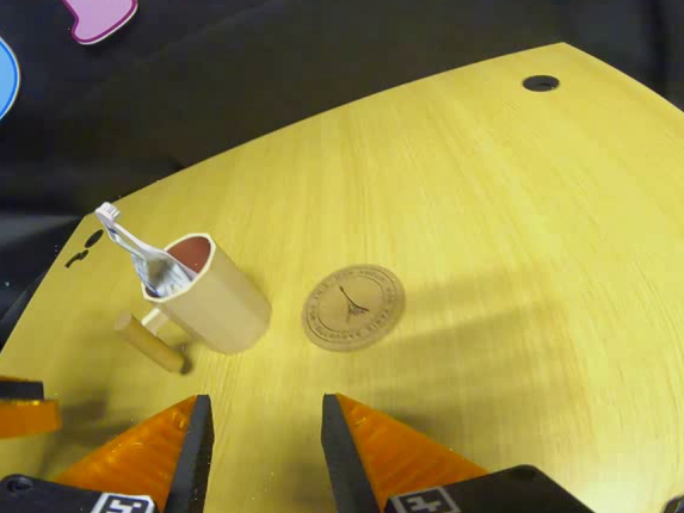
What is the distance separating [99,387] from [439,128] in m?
0.563

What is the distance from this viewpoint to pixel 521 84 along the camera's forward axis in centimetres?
46.4

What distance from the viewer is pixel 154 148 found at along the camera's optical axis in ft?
1.997

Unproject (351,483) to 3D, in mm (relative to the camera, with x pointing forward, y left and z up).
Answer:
(90, -7, -72)

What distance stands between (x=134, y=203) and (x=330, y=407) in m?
0.725

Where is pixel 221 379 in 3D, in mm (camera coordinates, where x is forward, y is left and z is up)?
(321, 105, -131)

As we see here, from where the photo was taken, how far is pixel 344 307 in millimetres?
331

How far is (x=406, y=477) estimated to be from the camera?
9.1 centimetres

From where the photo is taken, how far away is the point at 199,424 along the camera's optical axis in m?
0.118

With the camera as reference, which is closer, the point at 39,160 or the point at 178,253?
the point at 178,253

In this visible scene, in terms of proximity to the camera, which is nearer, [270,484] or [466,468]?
[466,468]

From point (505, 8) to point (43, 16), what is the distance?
0.729 m

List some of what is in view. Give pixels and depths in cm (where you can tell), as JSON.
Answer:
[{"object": "round brown coaster", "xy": [353, 307], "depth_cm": 32.7}, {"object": "white toothpaste tube", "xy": [166, 274], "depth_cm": 28.8}, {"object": "beige cup", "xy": [219, 296], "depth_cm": 29.5}, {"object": "white toothbrush", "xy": [119, 233]}, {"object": "wooden table", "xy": [555, 272], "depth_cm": 27.0}]

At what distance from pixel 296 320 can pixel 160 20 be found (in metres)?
0.497

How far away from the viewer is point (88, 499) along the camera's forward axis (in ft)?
0.189

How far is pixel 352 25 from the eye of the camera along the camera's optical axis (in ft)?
1.563

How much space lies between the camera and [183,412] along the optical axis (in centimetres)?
12.7
